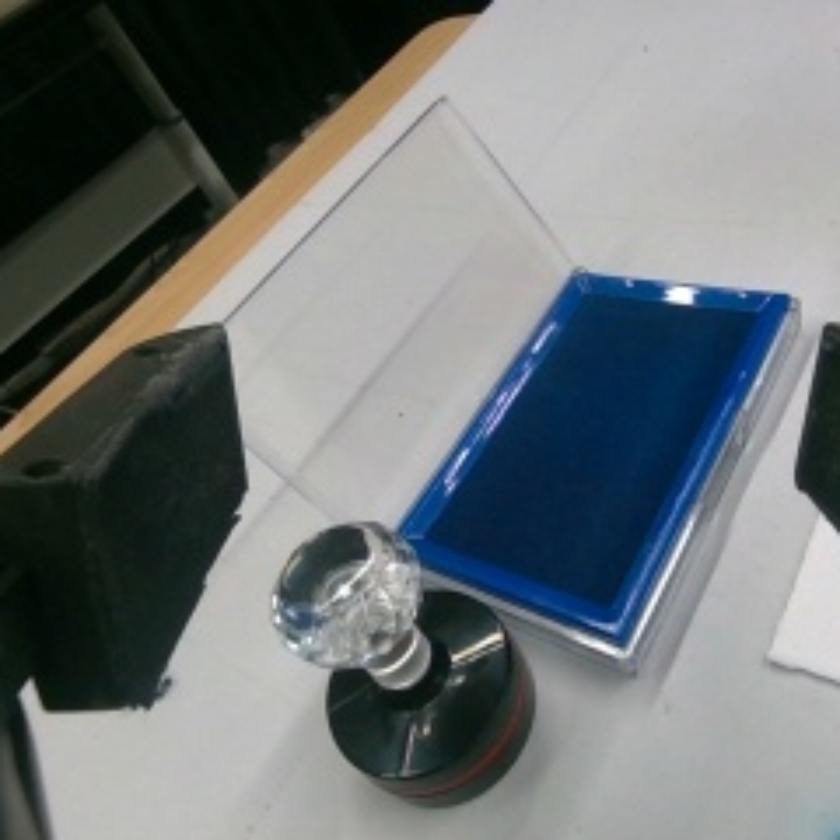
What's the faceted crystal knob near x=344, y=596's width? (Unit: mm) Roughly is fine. 31
